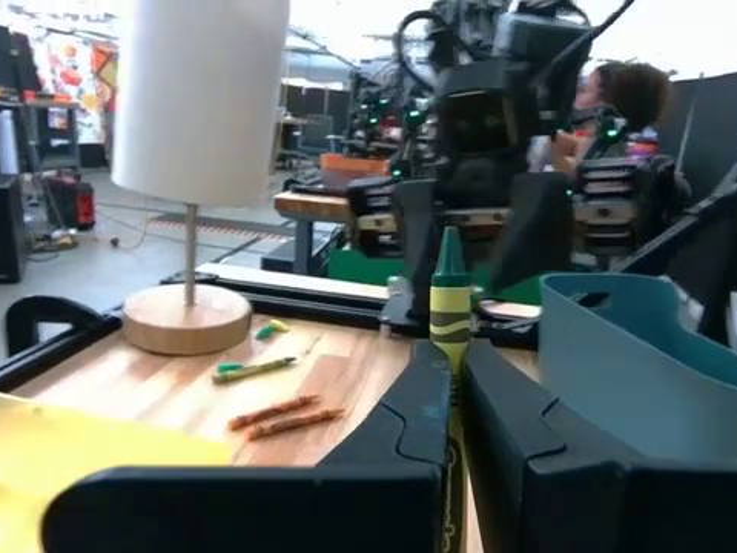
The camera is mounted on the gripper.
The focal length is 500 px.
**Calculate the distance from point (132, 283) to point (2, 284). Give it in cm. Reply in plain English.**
Approximately 69.9 centimeters.

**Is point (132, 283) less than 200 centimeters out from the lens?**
no

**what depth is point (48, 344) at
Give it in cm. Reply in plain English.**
It's roughly 52.9 centimeters from the lens.

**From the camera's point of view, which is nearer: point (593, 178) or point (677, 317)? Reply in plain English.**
Point (593, 178) is nearer the lens.

